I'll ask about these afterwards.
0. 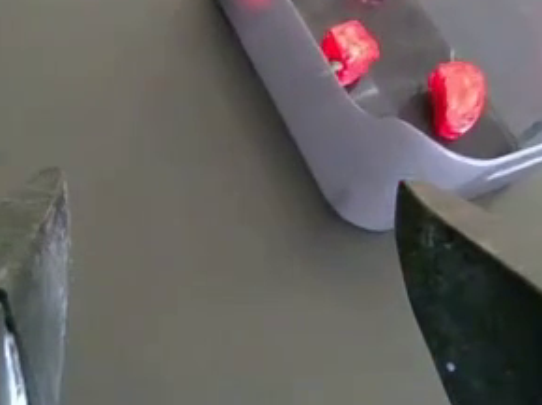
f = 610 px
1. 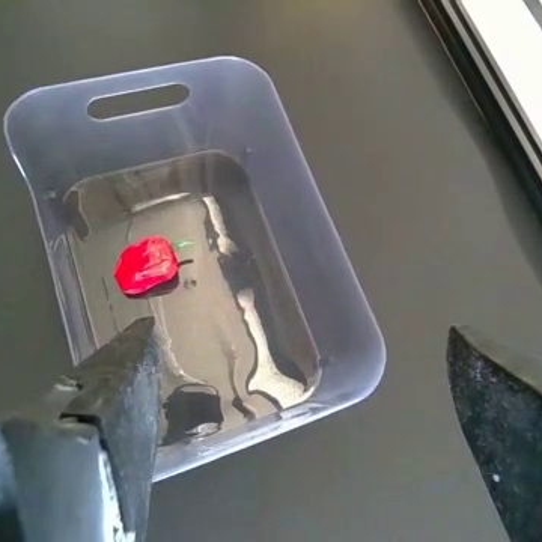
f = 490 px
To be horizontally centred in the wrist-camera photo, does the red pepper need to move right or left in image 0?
Left
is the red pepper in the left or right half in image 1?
Left
